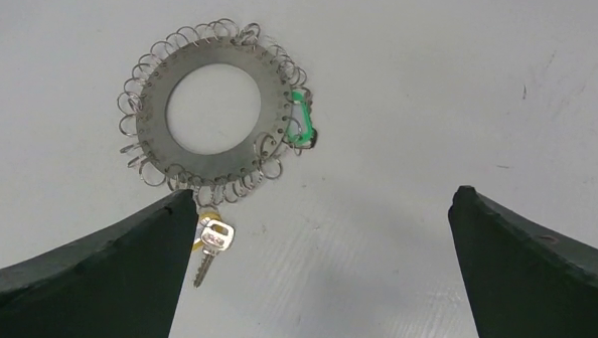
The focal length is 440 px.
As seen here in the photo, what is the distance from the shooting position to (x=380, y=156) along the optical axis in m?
0.353

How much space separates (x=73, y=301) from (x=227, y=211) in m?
0.281

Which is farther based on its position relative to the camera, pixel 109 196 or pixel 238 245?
pixel 109 196

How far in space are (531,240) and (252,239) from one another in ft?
0.906

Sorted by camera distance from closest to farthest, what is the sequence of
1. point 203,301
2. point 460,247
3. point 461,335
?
1. point 460,247
2. point 461,335
3. point 203,301

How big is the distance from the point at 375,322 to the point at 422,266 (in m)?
0.054

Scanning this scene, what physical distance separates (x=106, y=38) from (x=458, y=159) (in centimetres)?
34.5

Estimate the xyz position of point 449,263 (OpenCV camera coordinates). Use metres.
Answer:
(0.114, 0.071, 0.325)

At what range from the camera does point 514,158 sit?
0.336 m

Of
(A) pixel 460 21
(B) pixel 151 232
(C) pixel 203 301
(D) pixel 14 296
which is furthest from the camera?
(A) pixel 460 21

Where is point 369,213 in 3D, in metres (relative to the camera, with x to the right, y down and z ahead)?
(0.057, 0.035, 0.343)

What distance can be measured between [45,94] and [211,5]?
0.176m

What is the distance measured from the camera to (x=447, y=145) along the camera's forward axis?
13.67 inches

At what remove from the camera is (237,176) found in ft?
1.203

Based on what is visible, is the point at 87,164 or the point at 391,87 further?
the point at 87,164

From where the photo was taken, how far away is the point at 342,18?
390 millimetres

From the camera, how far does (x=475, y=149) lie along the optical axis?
34.3 cm

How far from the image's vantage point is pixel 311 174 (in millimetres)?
358

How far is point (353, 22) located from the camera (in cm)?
38.8

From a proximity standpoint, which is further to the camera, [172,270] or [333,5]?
[333,5]

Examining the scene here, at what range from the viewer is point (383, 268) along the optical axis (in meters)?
0.331

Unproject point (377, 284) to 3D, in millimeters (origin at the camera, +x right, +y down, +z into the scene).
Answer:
(59, 87, 329)

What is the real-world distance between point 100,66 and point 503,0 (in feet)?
1.241
